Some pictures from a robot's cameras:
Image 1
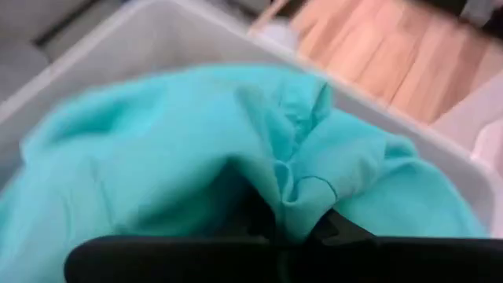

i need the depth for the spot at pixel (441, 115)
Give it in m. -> 0.447 meters
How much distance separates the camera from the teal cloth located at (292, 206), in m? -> 0.075 meters
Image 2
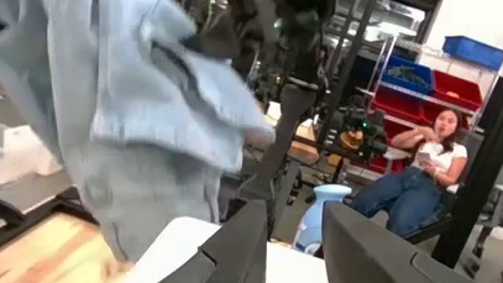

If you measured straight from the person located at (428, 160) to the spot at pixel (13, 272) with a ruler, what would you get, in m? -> 2.686 meters
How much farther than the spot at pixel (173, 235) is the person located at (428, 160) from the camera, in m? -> 2.356 meters
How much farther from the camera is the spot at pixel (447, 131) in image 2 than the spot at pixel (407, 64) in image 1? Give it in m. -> 2.283 meters
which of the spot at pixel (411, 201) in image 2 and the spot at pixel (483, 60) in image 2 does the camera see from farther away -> the spot at pixel (483, 60) in image 2
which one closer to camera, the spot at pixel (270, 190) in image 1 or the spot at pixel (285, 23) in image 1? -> the spot at pixel (270, 190) in image 1
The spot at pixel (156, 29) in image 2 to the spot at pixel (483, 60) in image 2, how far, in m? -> 4.160 meters
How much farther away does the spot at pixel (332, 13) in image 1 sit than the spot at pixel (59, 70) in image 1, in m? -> 0.334 meters
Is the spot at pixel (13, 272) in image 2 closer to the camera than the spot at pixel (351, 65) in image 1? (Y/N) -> N
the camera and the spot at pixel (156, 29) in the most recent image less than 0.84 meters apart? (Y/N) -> Y
